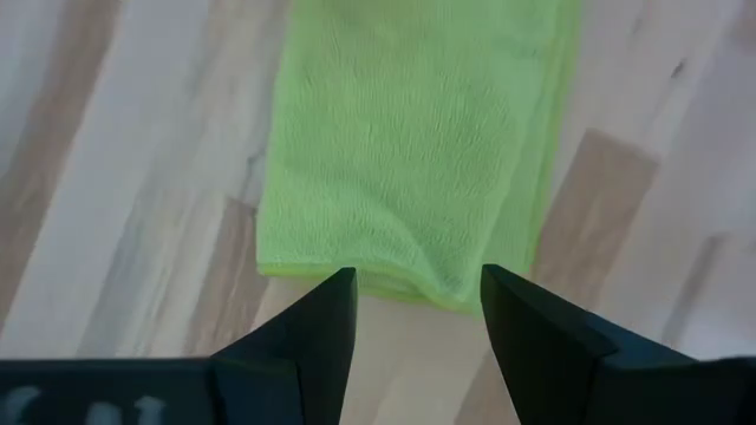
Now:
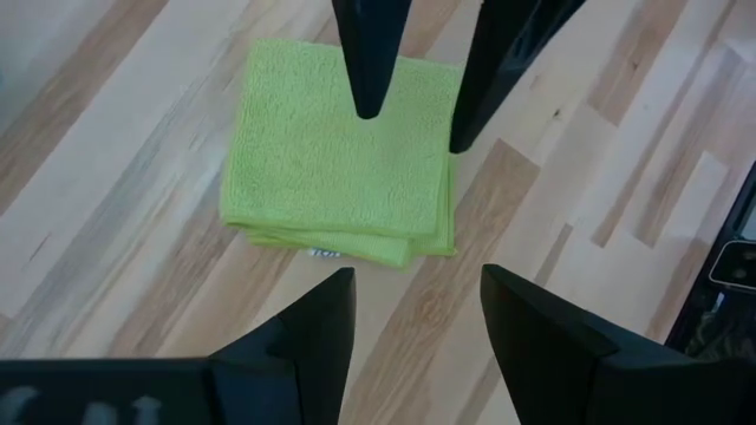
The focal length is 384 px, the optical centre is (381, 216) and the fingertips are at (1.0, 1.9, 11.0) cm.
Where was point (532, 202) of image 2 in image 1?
[652, 211]
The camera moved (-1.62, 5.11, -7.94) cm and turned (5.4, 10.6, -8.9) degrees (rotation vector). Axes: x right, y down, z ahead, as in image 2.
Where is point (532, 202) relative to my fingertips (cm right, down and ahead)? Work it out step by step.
Same point in image 1: (652, 211)
Lens distortion: small
Corrected for the turn = (652, 211) rotated by (-5.4, -10.6, 8.9) degrees = (554, 279)
Shift in y = 279 - 202 = 77 px
Pixels from centre = 279 - 216 = 63 px
Depth = (focal length * move down - pixels from centre * move ahead) / shift = (384 * 5.11 - 63 * (-7.94)) / 77 = (1962.24 - (-500.22)) / 77 = 2462.46 / 77 = 32.0 cm
Right of the camera = (x - centre x) * depth / focal length = (532 - 381) * 32.0 / 384 = 12.6 cm
Down from the camera = (y - centre y) * depth / focal length = (202 - 216) * 32.0 / 384 = -1.2 cm
Offset = (right, down, depth) - fingertips = (12.6, -1.2, 32.0) - (1.0, 1.9, 11.0) = (11.6, -3.1, 21.0) cm
Between the fingers? no
